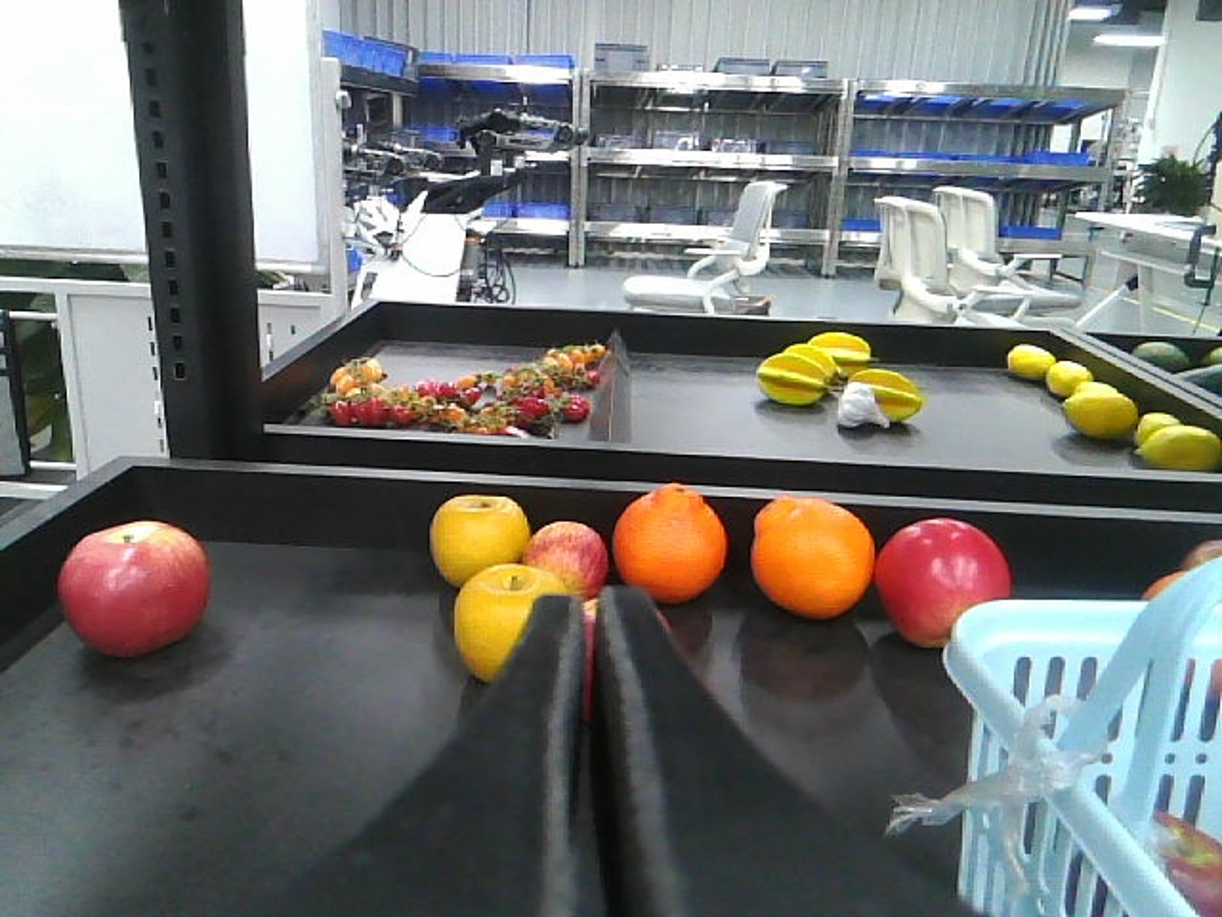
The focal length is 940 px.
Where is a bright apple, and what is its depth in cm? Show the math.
Position in the image: (134, 577)
Edge pixels: (115, 526), (156, 649)
Apparent span = √((156 − 115)² + (649 − 526)²) = 130 px
Real span ≈ 8.7 cm
Depth = focal length × real span / apparent span = 940 × 8.7 / 130 = 62.9 cm
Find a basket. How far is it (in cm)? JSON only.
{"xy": [1135, 660], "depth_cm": 30.9}
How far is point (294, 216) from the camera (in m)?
1.425
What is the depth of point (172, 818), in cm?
49.4
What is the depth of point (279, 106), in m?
1.384
